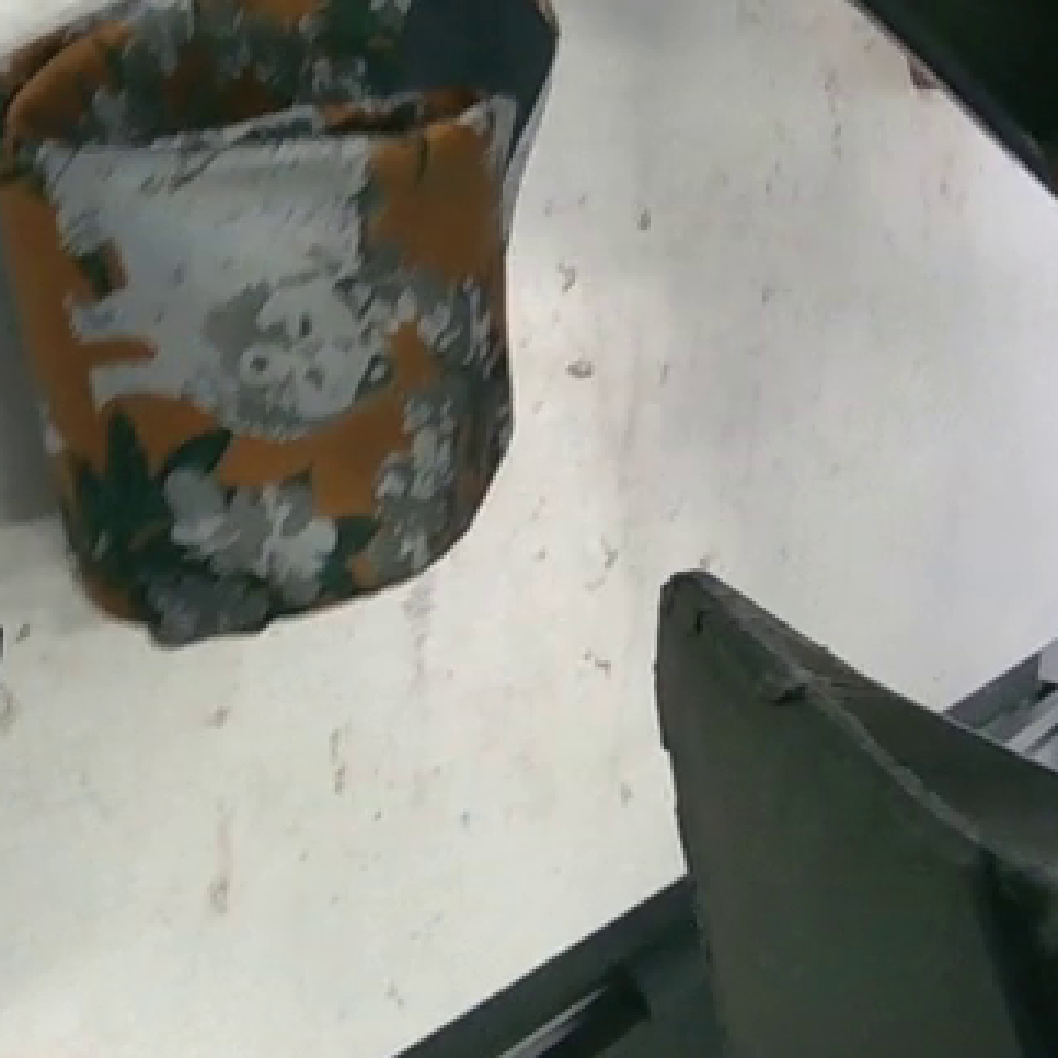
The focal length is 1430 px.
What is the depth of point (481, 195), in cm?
21.0
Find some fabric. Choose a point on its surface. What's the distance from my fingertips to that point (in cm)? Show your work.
Where the fingertips would meet: at (314, 593), depth ≈ 14.9 cm
Fabric: at (251, 333), depth ≈ 19.7 cm
Forward = object depth - fingertip depth = 19.7 - 14.9 = 4.8 cm
Right of the fingertips ≈ -1.0 cm
Down from the fingertips ≈ -3.0 cm
Distance = √(forward² + right² + down²) = √(4.8² + (-1.0)² + (-3.0)²) = 5.7 cm
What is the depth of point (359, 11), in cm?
25.6
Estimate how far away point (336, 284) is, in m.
0.20
